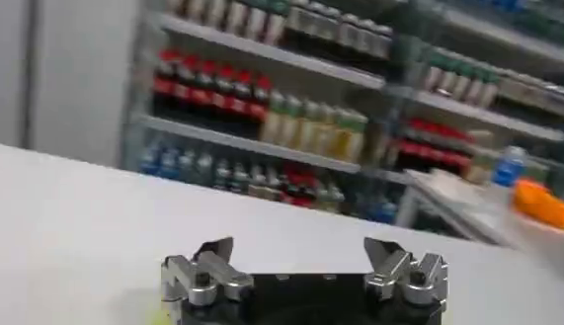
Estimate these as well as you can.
The surface at (465,166) is at a depth of 1.48 m.
Of the surface at (186,159) and the surface at (101,139), the more distant from the viewpoint is the surface at (101,139).
The surface at (338,260) sits 0.47 m from the camera.
Relative to the camera, the surface at (343,125) sits at a depth of 1.34 m.
Along the camera's viewing axis, the surface at (351,195) is 1.40 m out.
The picture puts the surface at (172,247) at a depth of 0.39 m.
The surface at (343,125) lies at a distance from the surface at (338,260) of about 0.94 m.
